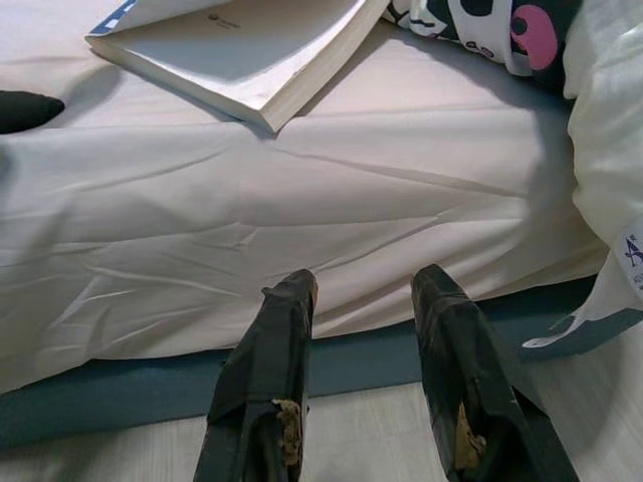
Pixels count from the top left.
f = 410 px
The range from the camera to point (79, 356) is 31 cm.
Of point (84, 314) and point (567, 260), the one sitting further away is point (567, 260).
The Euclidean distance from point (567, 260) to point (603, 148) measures 15 cm.
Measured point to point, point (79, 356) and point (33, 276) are 10 cm apart.
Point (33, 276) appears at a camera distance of 24 cm.
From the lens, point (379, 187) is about 24 cm away.
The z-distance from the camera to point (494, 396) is 6 cm.
